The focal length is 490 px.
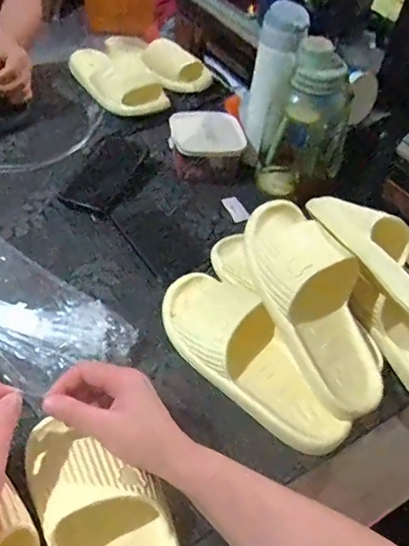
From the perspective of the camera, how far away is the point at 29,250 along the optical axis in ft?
2.106

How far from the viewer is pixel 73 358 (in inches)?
20.62

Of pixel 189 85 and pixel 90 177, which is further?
pixel 189 85

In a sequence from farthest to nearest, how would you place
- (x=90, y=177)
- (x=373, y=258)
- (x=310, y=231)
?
(x=90, y=177)
(x=310, y=231)
(x=373, y=258)

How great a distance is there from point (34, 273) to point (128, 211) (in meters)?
0.182

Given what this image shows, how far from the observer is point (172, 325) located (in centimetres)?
56.2

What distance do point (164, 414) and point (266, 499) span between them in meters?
0.110

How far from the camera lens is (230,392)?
0.513 metres

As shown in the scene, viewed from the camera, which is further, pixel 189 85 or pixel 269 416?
pixel 189 85

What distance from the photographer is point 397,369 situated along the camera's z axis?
557 mm

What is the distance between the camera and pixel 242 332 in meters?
0.512

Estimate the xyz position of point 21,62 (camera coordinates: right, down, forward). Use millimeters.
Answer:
(-295, -335, 814)

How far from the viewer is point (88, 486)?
1.248ft

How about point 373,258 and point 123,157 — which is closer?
point 373,258

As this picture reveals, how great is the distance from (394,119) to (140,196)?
401mm

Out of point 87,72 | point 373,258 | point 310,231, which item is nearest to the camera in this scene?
point 373,258

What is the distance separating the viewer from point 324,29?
986 mm

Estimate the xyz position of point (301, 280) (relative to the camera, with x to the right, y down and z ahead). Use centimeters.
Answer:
(9.5, 0.8, 49.0)

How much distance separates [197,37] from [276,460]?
0.997 m

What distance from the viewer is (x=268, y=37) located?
0.699 m

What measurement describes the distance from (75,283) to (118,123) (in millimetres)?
380

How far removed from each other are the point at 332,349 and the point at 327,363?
18 millimetres

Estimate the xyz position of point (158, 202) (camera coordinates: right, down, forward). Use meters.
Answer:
(-0.070, -0.106, 0.758)
